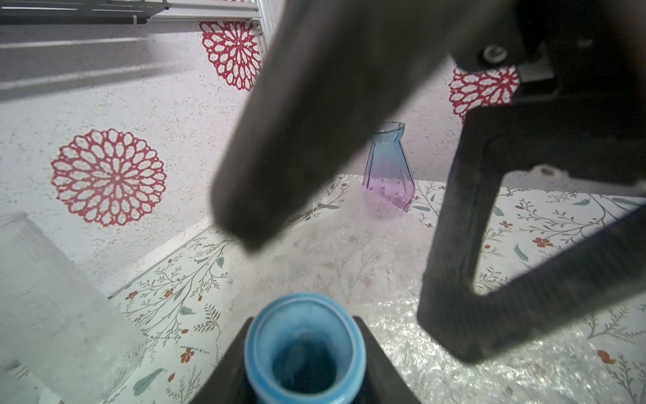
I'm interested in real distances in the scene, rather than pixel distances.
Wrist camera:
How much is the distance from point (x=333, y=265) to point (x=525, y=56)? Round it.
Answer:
about 31 cm
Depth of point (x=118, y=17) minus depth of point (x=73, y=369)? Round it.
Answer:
about 15 cm
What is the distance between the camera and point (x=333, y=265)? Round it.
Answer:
about 34 cm
